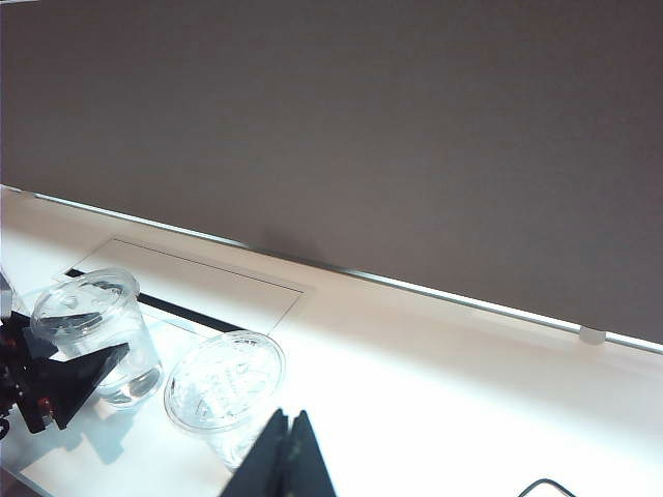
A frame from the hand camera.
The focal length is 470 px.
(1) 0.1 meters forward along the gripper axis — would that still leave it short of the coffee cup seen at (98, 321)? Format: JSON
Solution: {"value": true}
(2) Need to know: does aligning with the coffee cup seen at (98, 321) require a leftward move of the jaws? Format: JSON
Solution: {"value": true}
